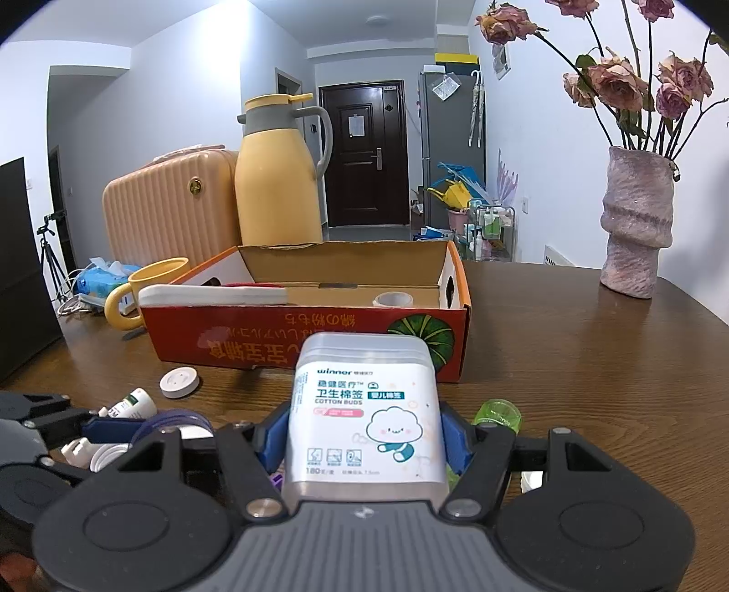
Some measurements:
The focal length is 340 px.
### Tell me the distance from the viewpoint to the surface at 252,106. Report lengths in millimeters. Leave out the unit.
427

### Distance, the surface at 502,327 to the surface at 325,309? Report lengths in millimeters. Leave out the unit.
213

### The surface at 253,110 is less than 240 millimetres from camera, true? (Y/N)
N

### whats closer to the camera the surface at 325,309 or the surface at 586,460
surface at 586,460

### what depth is the surface at 502,327 at
Report lengths in millimeters. Leave out the unit.
364

### Estimate the camera's range to the surface at 167,239. Report lengths in millimeters. Leave out the unit.
515

